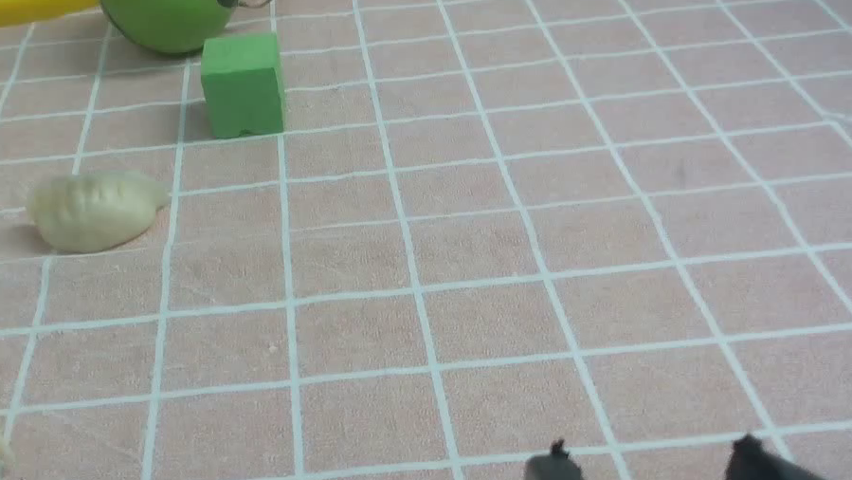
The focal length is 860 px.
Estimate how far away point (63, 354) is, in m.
0.315
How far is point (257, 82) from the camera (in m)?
0.390
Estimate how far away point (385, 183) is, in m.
0.374
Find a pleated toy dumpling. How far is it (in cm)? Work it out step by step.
Position in the image: (91, 211)
Edge pixels: (32, 221), (168, 201)
Size in the image = √((168 − 32)² + (221 − 201)²) = 137 px
Actual size ≈ 5.7 cm
Distance from the camera = focal length × actual size / size in the image = 860 × 5.7 / 137 = 35.8 cm
